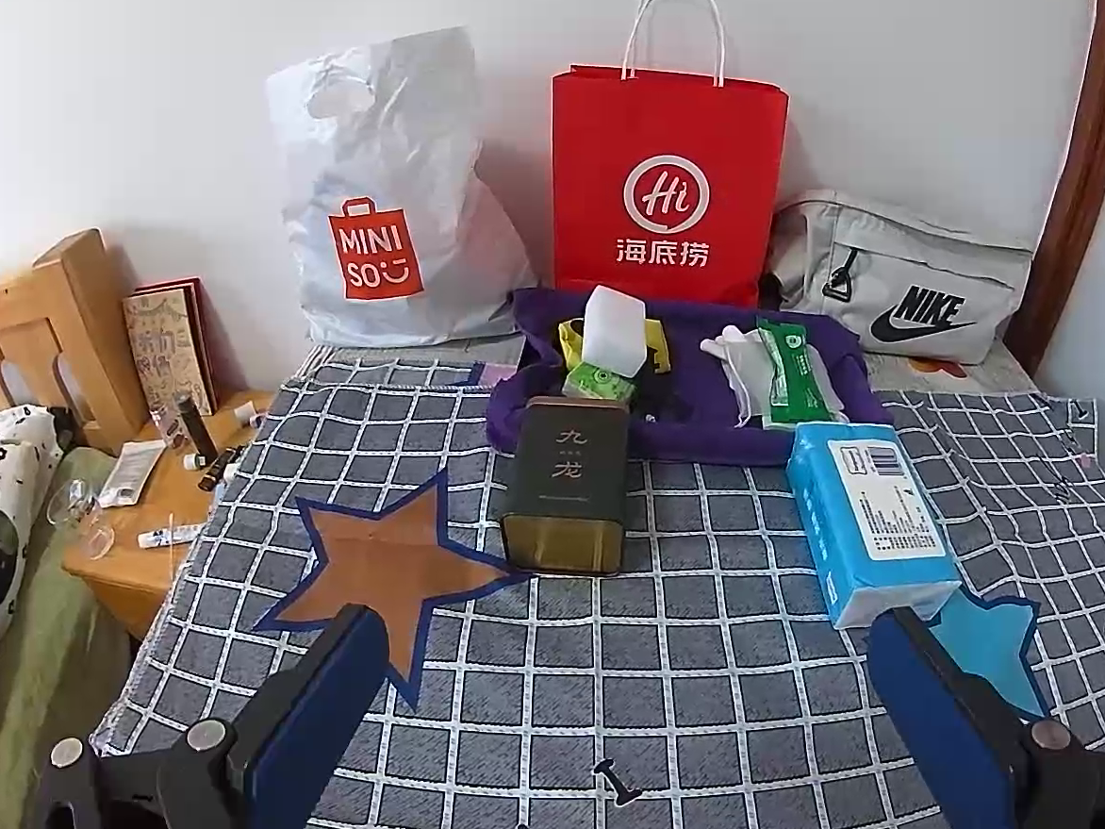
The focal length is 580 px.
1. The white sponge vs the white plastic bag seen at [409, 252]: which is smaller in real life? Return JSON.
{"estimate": "white sponge"}
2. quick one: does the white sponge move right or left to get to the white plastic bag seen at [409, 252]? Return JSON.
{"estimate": "left"}
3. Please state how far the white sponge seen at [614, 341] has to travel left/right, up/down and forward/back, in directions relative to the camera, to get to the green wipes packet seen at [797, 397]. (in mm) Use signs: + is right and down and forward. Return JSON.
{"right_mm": 162, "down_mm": 45, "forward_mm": 12}
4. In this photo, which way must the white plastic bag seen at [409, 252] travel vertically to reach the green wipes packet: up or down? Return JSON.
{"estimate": "down"}
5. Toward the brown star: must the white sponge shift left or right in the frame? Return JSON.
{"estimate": "left"}
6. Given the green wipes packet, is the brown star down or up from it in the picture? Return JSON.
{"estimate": "down"}
